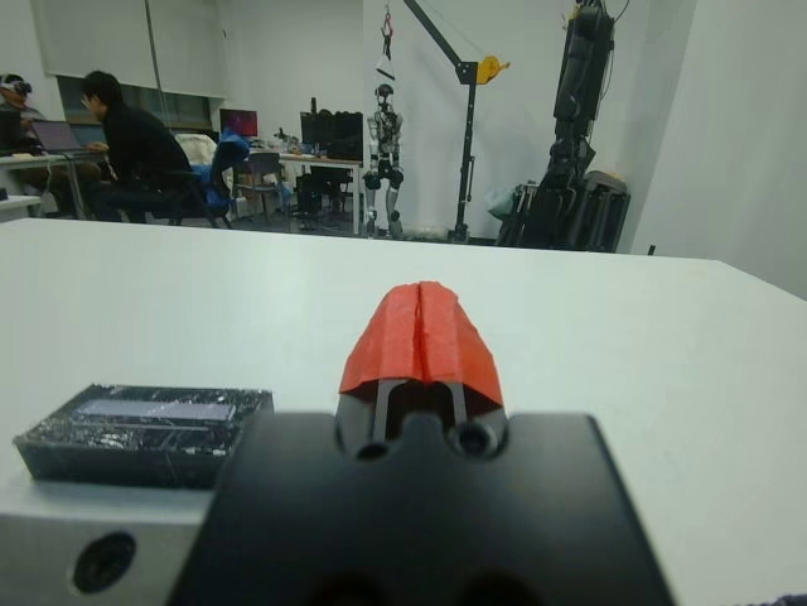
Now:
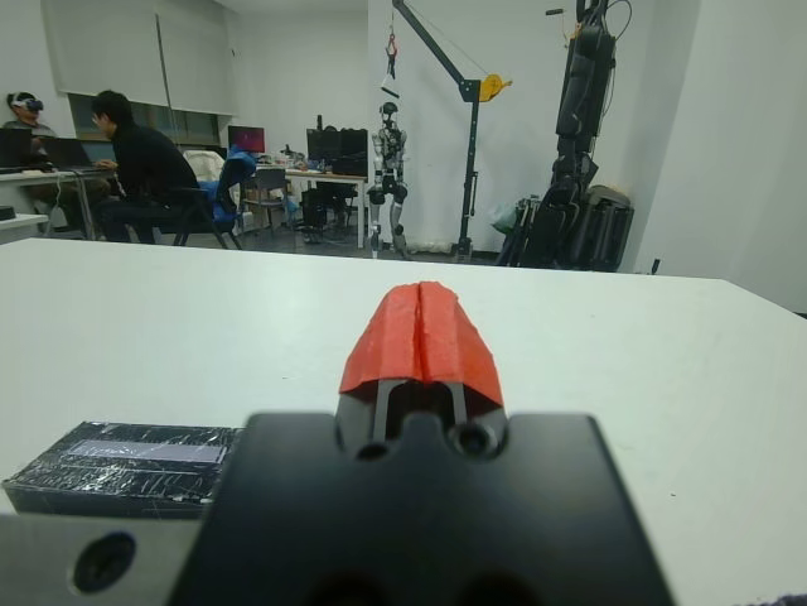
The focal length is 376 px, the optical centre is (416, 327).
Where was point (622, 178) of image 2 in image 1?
[619, 164]
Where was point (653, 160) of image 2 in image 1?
[650, 146]
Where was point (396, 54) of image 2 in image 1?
[392, 35]
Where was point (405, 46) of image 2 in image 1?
[401, 26]
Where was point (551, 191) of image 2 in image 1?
[549, 175]
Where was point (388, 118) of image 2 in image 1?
[384, 100]
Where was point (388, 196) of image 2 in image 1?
[384, 181]
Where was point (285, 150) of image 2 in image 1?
[279, 134]
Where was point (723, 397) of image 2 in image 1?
[715, 368]
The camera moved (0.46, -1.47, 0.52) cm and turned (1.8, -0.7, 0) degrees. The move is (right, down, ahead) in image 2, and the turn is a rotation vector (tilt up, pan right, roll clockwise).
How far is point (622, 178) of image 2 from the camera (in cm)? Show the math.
Match in image 1: (619, 164)
Lens distortion: small
Without the rotation = (619, 164) rotated by (-1.8, 0.7, 0) degrees = (622, 177)
Parallax in y = 177 - 178 = -1 px, too small to triangulate
Depth by eye ~ 284.1 cm
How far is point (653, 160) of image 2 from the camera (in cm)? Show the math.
Match in image 1: (650, 146)
Lens distortion: small
Without the rotation = (650, 146) rotated by (-1.8, 0.7, 0) degrees = (653, 159)
Parallax in y = 159 - 160 = -1 px, too small to triangulate
Depth by eye ~ 243.8 cm
